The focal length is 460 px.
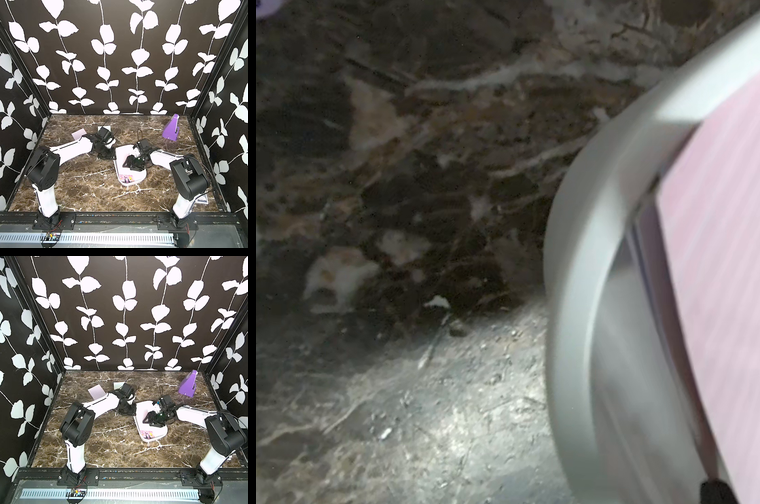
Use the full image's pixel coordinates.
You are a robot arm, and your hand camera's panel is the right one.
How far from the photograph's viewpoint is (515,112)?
12.0 centimetres

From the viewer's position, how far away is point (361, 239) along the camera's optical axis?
0.406 ft

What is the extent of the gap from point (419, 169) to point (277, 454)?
7.4cm

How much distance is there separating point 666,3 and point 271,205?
105 millimetres

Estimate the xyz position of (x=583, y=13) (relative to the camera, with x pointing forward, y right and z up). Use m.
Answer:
(0.115, 0.019, 0.057)

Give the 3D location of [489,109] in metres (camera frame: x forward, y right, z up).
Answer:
(0.119, -0.003, 0.033)

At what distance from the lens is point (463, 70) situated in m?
0.117

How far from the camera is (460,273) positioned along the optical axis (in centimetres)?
12.8

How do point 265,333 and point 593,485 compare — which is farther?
point 265,333

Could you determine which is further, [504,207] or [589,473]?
[504,207]

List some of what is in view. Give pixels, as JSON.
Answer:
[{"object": "box", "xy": [574, 284]}, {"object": "pink sheet", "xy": [758, 284]}]

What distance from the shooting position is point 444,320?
0.131 metres

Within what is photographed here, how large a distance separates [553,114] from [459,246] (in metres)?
0.040

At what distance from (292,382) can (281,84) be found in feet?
0.211

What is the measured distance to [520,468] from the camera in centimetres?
14.4

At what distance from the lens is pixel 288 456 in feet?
0.440

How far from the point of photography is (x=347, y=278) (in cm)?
12.5
